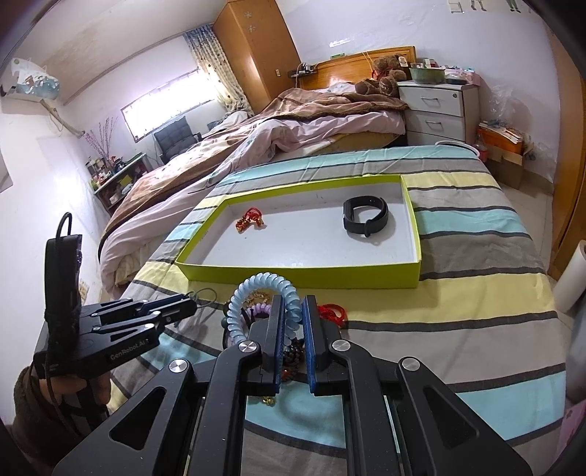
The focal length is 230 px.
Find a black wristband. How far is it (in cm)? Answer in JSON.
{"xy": [373, 225], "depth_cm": 22.6}
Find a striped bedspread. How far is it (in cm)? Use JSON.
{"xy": [473, 256], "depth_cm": 16.6}
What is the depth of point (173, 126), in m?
2.173
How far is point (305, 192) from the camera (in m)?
0.313
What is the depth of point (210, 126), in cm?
252.3
